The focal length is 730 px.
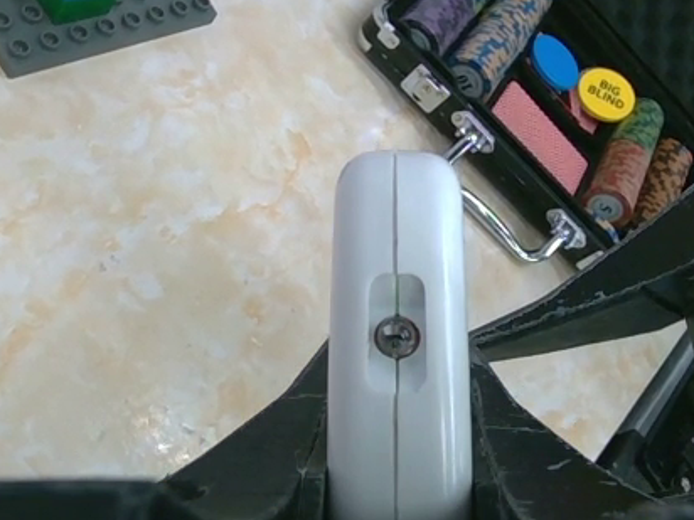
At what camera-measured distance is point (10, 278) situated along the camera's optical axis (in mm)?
327

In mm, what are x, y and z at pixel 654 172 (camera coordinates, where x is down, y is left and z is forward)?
(-72, -254, 583)

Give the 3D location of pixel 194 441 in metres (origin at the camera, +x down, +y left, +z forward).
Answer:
(0.084, 0.070, 0.342)

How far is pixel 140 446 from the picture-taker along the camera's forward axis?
329 millimetres

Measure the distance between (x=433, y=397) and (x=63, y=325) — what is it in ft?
0.93

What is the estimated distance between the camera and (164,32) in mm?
417

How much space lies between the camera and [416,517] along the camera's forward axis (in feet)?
0.26

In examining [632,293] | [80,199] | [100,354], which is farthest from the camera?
[80,199]

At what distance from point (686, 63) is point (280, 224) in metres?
0.43

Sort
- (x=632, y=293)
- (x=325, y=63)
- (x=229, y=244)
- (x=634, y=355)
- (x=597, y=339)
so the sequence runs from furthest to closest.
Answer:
(x=634, y=355)
(x=325, y=63)
(x=229, y=244)
(x=597, y=339)
(x=632, y=293)

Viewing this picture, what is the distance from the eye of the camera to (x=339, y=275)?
8.9 centimetres

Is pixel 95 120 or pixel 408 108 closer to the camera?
pixel 95 120

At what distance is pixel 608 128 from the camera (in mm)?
596

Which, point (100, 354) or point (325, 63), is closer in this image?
point (100, 354)

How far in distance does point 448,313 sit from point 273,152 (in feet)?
1.16

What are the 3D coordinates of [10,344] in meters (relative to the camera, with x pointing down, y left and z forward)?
(0.036, 0.141, 0.317)

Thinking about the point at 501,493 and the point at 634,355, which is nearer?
the point at 501,493

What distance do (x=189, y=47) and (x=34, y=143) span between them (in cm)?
11.3

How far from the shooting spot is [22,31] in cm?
36.5

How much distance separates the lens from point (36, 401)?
0.31 meters

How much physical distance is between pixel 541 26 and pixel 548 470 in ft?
1.87

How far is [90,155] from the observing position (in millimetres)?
369

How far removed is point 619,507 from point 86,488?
0.06 meters
